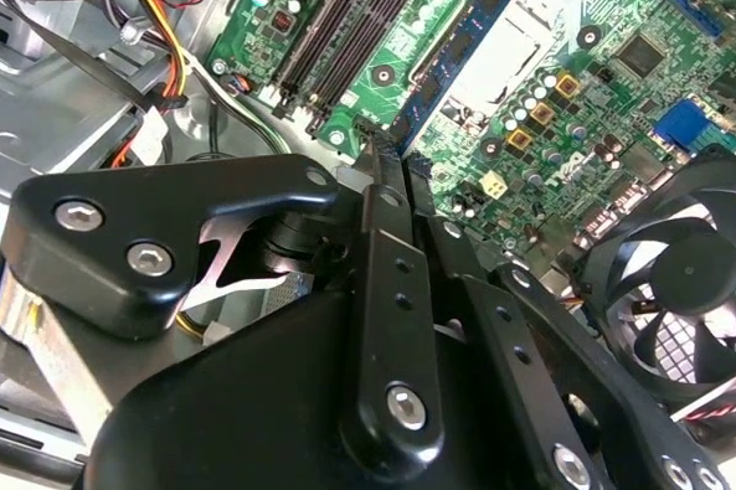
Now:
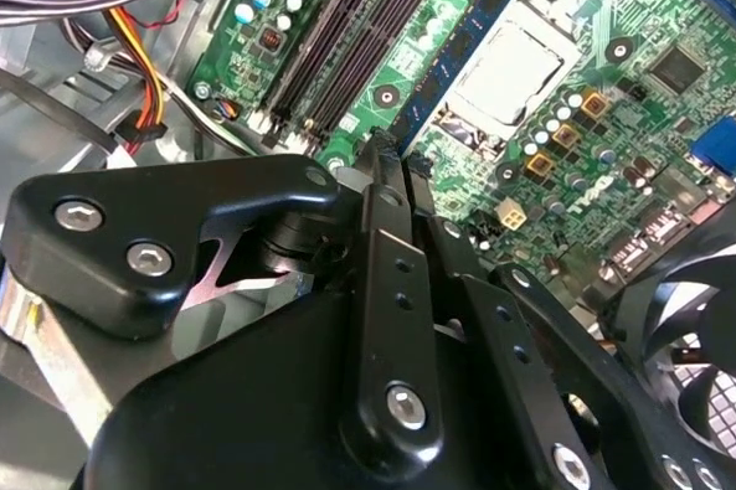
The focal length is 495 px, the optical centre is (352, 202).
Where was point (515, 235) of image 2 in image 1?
[498, 205]
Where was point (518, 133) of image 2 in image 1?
[500, 110]
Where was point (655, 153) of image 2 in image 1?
[623, 131]
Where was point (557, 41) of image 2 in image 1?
[534, 28]
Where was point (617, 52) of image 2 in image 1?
[587, 39]
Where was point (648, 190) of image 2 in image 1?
[616, 164]
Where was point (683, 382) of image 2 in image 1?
[639, 328]
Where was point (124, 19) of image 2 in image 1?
[155, 0]
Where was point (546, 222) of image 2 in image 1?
[526, 194]
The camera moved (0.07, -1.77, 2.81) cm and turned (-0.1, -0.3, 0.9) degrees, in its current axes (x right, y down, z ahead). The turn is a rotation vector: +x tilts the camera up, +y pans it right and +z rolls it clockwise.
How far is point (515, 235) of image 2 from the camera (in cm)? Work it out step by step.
Same point in image 1: (498, 205)
Lens distortion: small
Without the rotation = (498, 205) rotated by (0.1, 0.3, -0.9) degrees = (501, 202)
Parallax in y = 202 - 235 = -33 px
Pixels from centre = 202 - 202 = 0 px
Depth = (focal length · move down - pixels from centre · move ahead) / parallax = (495 · (-1.77) - 0 · 2.81) / (-33) = (-876.15 - 0) / (-33) = -876.15 / (-33) = 26.6 cm
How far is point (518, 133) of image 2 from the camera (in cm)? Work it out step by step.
Same point in image 1: (500, 110)
Lens distortion: small
Without the rotation = (500, 110) rotated by (0.1, 0.3, -0.9) degrees = (501, 107)
Parallax in y = 107 - 133 = -26 px
Pixels from centre = 107 - 202 = -95 px
Depth = (focal length · move down - pixels from centre · move ahead) / parallax = (495 · (-1.77) - (-95) · 2.81) / (-26) = (-876.15 - (-266.95)) / (-26) = -609.2 / (-26) = 23.4 cm
